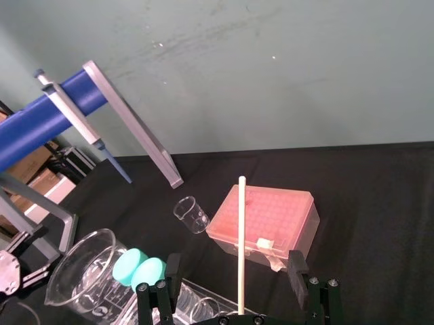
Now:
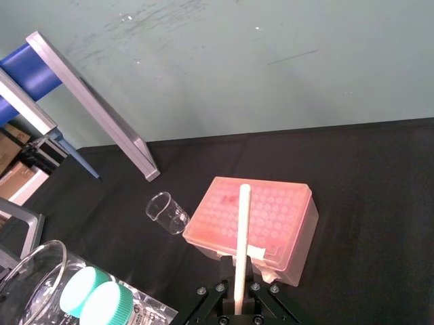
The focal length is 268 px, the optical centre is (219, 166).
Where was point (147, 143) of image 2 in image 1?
[171, 155]
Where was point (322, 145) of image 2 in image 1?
[326, 162]
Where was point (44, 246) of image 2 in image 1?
[96, 232]
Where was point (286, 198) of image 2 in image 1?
[292, 203]
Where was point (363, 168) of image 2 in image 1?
[359, 182]
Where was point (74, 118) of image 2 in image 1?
[100, 130]
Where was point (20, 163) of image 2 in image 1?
[47, 170]
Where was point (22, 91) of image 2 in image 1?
[76, 107]
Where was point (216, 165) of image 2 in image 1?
[234, 175]
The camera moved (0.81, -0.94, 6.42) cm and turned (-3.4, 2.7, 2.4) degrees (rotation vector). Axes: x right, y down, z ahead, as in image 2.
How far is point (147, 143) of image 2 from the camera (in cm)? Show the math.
In image 1: (171, 155)
Lens distortion: small
Without the rotation = (171, 155) rotated by (3.4, -2.7, -2.4) degrees = (157, 141)
Parallax in x = 157 - 147 = 10 px
Pixels from centre = 157 - 219 = -62 px
Depth = (focal length * move right - pixels from centre * move ahead) / parallax = (268 * 0.81 - (-62) * 6.42) / 10 = (217.08 - (-398.04)) / 10 = 615.12 / 10 = 61.5 cm
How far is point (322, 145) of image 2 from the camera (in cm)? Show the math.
In image 1: (326, 162)
Lens distortion: small
Without the rotation = (326, 162) rotated by (3.4, -2.7, -2.4) degrees = (311, 142)
Parallax in x = 311 - 322 = -11 px
Pixels from centre = 311 - 219 = 92 px
Depth = (focal length * move right - pixels from centre * move ahead) / parallax = (268 * 0.81 - 92 * 6.42) / (-11) = (217.08 - 590.64) / (-11) = -373.56 / (-11) = 34.0 cm
